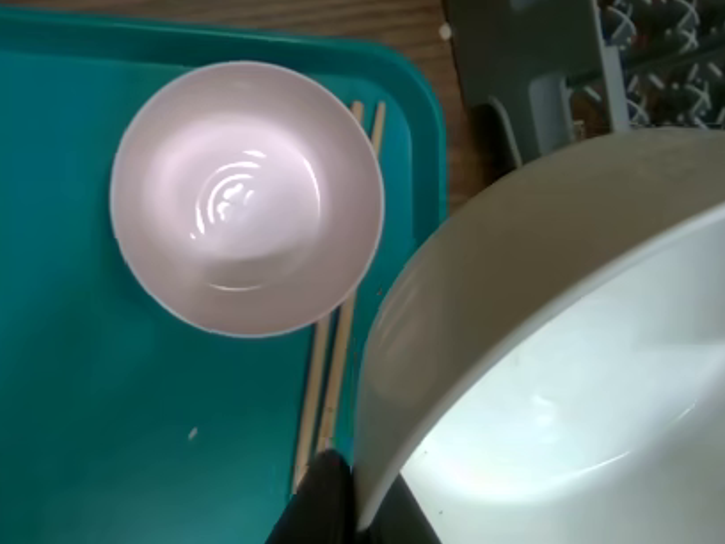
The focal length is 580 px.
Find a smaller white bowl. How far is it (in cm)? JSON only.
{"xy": [249, 192], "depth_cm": 29.4}
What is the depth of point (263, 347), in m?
0.305
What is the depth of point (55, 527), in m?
0.275
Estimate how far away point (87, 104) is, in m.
0.271
